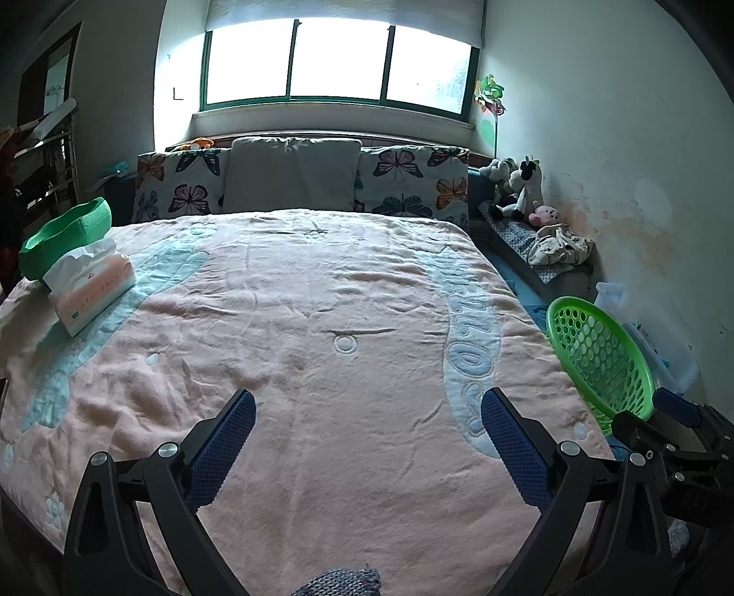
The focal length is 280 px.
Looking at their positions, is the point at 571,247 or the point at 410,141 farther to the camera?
the point at 410,141

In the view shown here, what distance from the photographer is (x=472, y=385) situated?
0.923ft

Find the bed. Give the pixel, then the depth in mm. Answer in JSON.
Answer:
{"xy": [321, 321], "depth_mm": 329}

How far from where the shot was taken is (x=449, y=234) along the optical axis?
585 millimetres

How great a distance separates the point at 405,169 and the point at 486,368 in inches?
42.61

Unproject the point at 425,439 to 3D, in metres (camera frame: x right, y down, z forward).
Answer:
(0.052, 0.112, 0.226)

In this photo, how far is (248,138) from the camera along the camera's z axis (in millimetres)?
1028

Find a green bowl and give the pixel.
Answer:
(64,234)

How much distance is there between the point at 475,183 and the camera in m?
1.298

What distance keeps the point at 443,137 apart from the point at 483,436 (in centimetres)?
211.3

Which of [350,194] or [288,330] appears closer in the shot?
[288,330]

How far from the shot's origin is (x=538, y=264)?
0.977m

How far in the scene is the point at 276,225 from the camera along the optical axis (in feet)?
1.746

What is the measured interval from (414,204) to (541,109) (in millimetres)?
963

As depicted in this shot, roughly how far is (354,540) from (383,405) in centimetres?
12.7

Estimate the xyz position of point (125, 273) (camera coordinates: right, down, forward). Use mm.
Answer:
(-377, -59, 321)

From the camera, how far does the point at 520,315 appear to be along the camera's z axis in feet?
1.253

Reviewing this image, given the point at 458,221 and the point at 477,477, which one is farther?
the point at 458,221

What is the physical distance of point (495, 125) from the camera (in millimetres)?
1286
